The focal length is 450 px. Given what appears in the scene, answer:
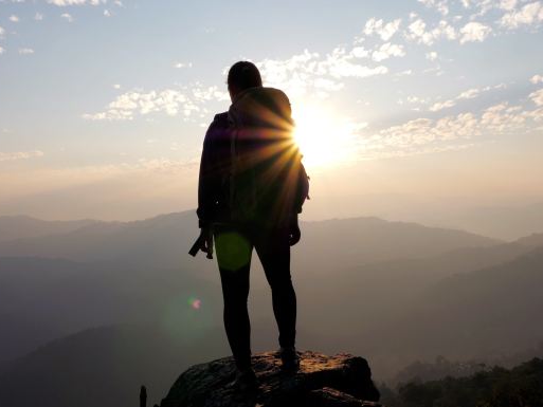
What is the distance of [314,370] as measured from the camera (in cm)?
457

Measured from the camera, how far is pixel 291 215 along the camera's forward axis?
4.56 m

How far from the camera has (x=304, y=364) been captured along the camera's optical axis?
4.97 metres

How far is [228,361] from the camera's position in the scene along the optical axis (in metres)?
5.59

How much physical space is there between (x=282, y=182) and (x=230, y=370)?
2.30 metres

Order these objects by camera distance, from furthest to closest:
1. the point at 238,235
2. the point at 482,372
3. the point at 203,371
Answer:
the point at 482,372 > the point at 203,371 > the point at 238,235

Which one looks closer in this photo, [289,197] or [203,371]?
[289,197]

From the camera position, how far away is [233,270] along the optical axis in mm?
4334

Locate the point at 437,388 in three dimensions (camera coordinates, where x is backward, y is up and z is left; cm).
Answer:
(-7726, -3231, -2898)

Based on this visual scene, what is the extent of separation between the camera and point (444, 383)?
78606 millimetres

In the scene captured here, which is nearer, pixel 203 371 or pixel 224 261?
pixel 224 261

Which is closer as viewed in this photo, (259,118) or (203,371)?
(259,118)

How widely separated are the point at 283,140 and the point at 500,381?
65848mm

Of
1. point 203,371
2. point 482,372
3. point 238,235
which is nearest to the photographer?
point 238,235

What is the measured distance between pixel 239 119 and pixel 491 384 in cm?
6953

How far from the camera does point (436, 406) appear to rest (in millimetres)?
67812

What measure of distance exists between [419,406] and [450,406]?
11.1m

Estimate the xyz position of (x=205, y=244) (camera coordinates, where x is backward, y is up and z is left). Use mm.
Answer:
(-4389, -405, 646)

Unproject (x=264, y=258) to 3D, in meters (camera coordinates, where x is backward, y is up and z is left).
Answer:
(-4.47, -0.55, 0.07)

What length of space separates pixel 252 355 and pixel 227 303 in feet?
4.47

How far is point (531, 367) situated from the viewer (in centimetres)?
6161

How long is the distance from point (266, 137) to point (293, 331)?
6.82 feet

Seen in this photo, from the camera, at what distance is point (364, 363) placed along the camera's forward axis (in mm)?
5230
